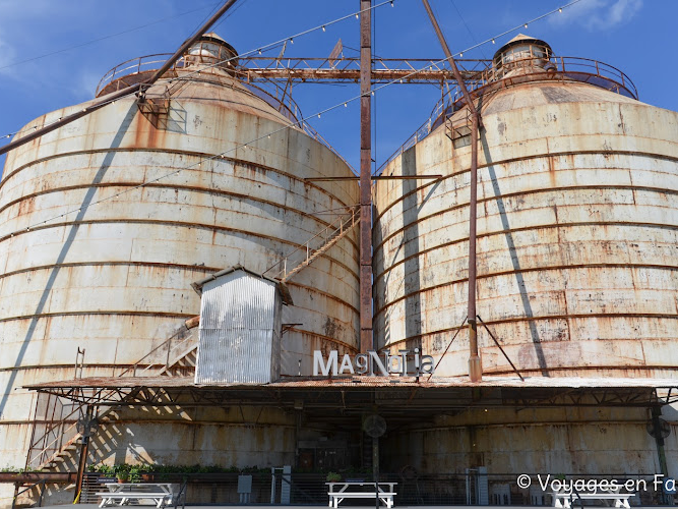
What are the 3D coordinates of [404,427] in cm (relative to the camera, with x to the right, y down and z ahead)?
(283, 747, 2621)

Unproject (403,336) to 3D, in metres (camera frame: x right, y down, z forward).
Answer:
(2.81, 3.59, 26.49)

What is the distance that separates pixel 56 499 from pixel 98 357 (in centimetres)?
476

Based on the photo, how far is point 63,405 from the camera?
21815mm

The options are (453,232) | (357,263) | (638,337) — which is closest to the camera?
(638,337)

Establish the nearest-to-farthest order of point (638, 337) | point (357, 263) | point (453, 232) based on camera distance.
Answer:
point (638, 337) < point (453, 232) < point (357, 263)

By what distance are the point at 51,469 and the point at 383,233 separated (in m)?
17.4

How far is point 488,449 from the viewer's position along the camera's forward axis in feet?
73.4

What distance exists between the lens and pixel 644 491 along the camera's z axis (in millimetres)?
19690

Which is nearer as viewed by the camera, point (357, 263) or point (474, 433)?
point (474, 433)

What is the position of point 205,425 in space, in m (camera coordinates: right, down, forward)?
(-4.81, 6.15, 22.00)

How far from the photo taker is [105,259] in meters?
23.2

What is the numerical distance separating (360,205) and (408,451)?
36.1ft

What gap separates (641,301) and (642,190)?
4540mm

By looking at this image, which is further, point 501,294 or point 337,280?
point 337,280

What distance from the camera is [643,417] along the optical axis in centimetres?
2068

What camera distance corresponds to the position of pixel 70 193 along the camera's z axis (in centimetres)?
2451

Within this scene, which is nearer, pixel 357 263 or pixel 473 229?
pixel 473 229

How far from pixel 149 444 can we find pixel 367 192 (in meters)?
13.4

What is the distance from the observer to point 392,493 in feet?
53.5

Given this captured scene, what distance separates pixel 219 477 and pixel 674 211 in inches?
771

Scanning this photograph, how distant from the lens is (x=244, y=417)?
74.0 feet

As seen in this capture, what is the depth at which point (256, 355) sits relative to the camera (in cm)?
1912
